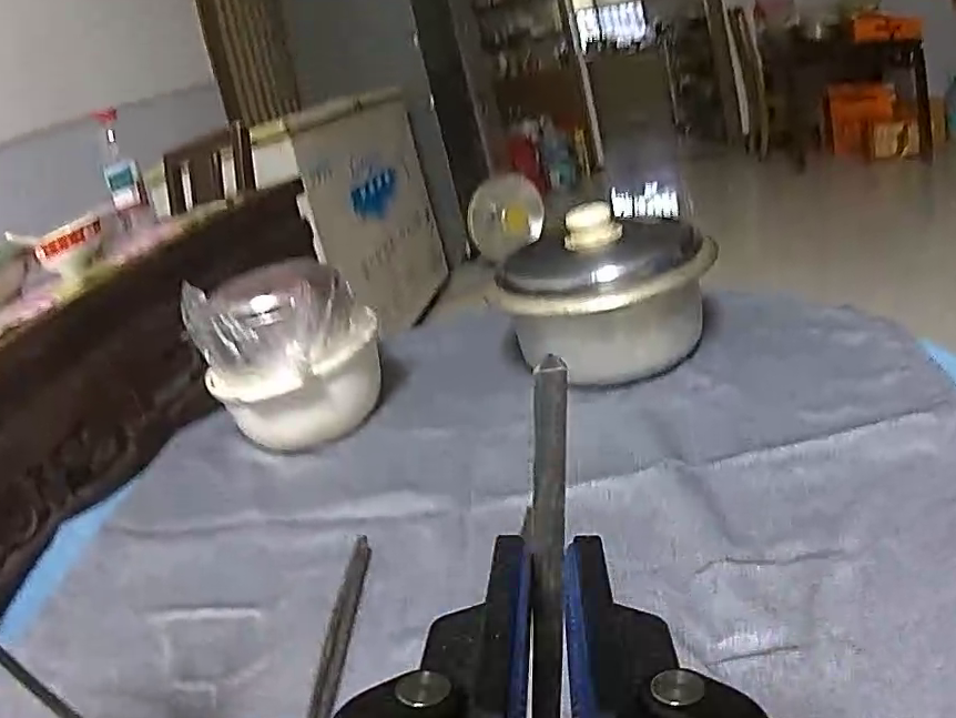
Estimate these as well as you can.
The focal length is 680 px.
From the image, the width of the metal pot seen at (603, 292) is estimated at 19 cm.
The estimated distance from the grey cloth seen at (825, 523) to the metal pot seen at (603, 292) is 26 cm.
Of the grey cloth and the metal pot seen at (603, 292), nearest the camera position is the grey cloth.
